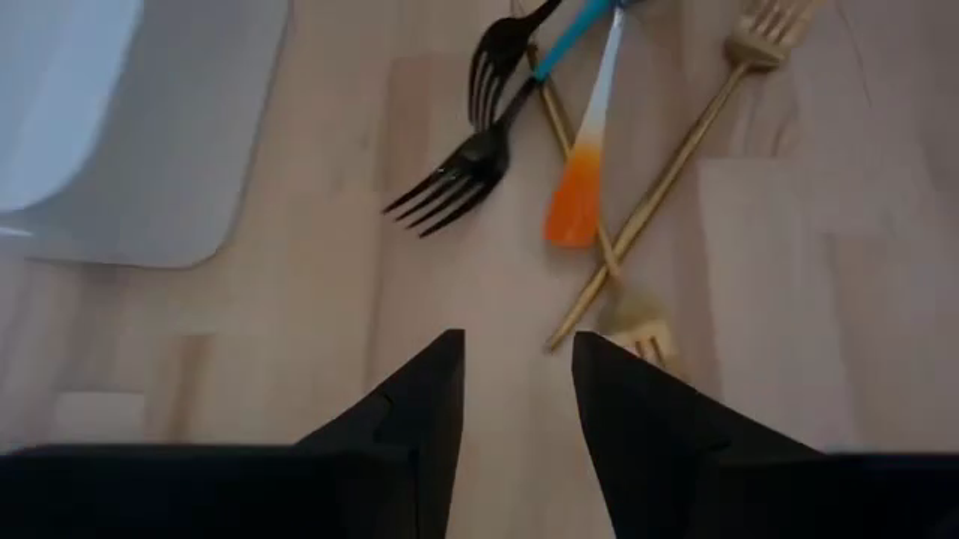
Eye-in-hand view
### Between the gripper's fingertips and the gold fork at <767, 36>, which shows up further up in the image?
the gold fork at <767, 36>

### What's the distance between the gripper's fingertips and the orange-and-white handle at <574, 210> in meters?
0.097

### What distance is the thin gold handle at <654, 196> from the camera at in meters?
0.203

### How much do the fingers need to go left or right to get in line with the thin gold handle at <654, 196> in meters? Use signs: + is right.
0.061

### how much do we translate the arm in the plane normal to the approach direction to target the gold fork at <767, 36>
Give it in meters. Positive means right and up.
(0.123, 0.083)

